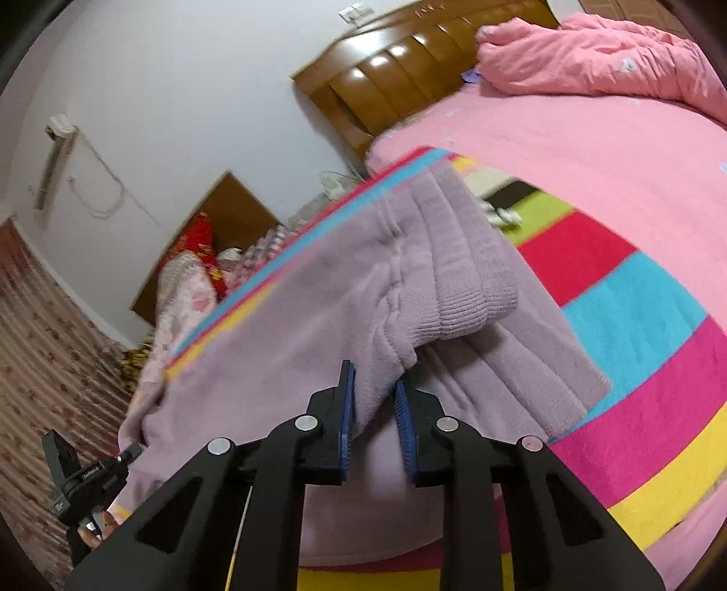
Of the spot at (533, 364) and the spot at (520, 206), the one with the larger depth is the spot at (520, 206).
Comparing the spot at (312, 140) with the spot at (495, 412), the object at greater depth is the spot at (312, 140).
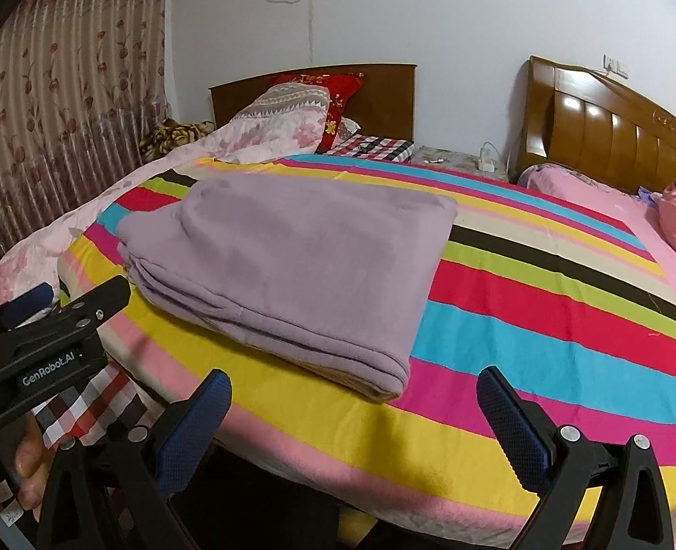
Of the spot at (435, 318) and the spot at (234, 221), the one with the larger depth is the spot at (234, 221).
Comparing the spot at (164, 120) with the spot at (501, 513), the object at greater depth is the spot at (164, 120).
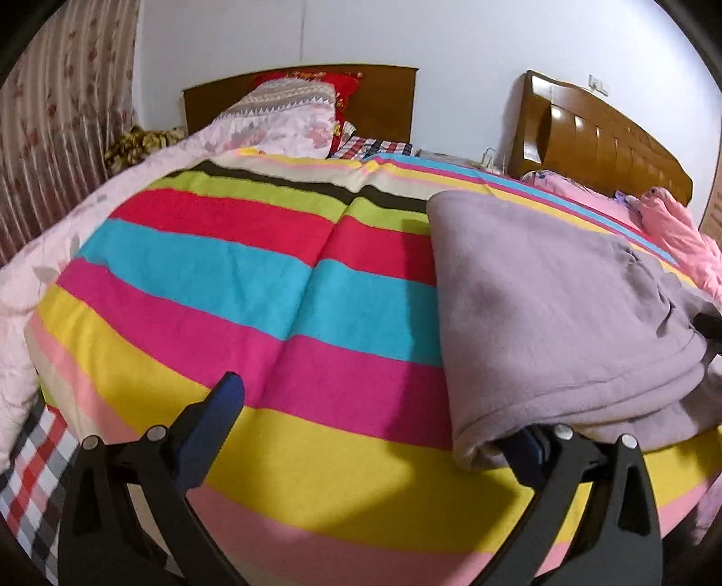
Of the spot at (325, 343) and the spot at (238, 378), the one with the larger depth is the spot at (325, 343).
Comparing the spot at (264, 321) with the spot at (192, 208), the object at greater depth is the spot at (192, 208).
